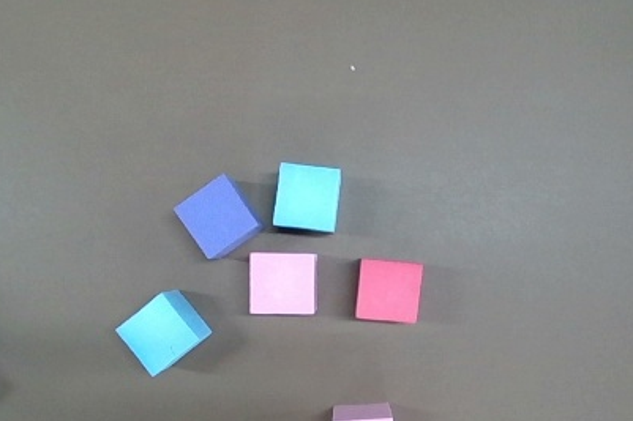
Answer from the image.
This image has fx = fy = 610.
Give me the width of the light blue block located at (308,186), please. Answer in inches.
2.4 in

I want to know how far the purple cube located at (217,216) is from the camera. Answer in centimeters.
59.3 cm

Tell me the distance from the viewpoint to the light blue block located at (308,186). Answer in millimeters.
594 mm

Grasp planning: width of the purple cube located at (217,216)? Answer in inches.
2.4 in

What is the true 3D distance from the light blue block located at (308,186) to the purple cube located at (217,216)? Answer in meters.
0.093 m

